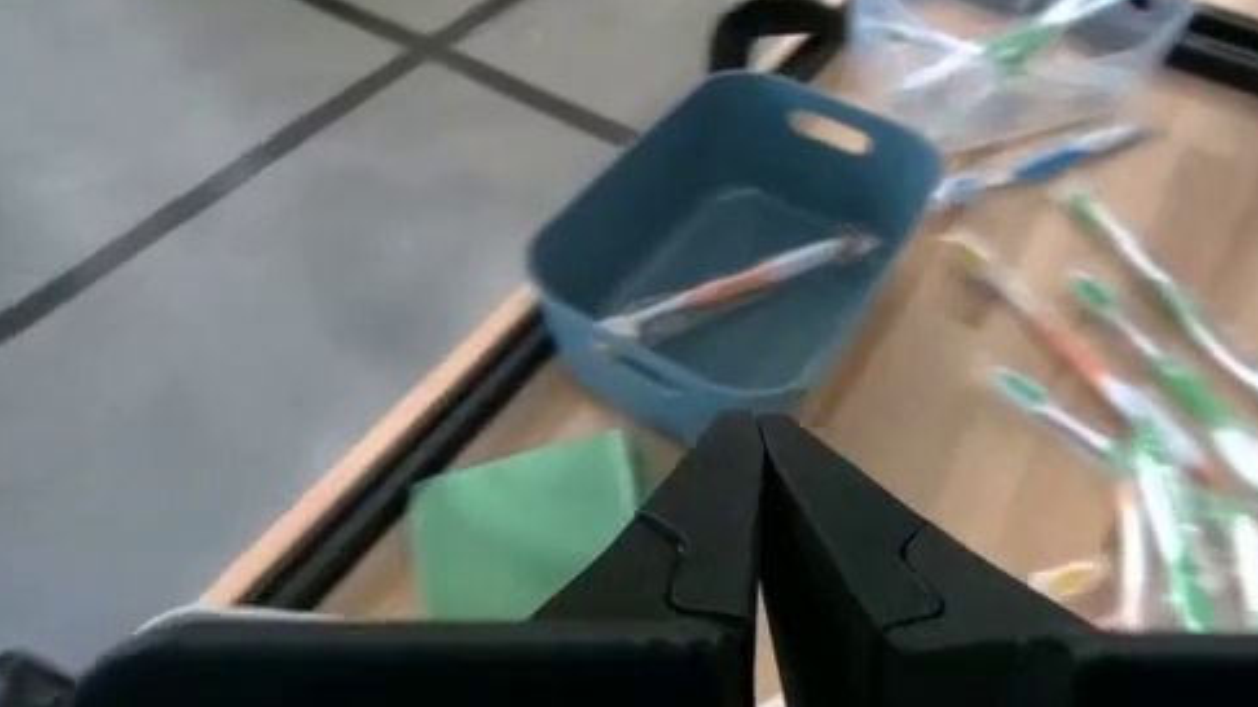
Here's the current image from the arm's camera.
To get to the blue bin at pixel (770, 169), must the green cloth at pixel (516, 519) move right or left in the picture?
right
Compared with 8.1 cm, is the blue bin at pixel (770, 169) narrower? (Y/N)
N
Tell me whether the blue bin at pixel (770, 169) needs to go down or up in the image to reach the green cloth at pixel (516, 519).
down
